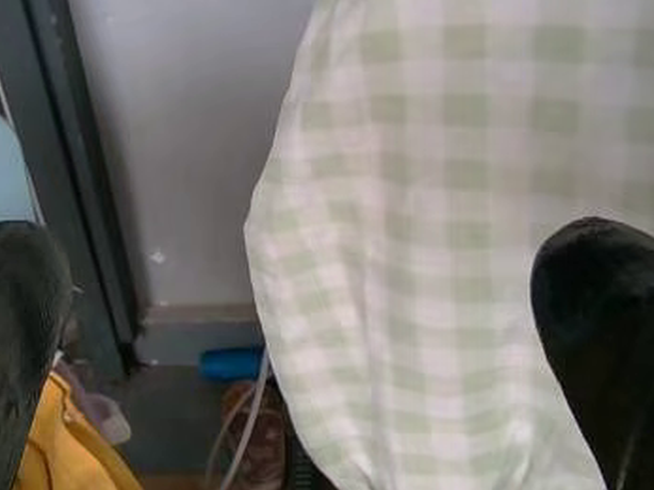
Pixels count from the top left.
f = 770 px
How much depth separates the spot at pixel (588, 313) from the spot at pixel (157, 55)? 742 mm
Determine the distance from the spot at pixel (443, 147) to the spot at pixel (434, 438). 121 mm
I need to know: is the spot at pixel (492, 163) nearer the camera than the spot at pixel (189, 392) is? yep
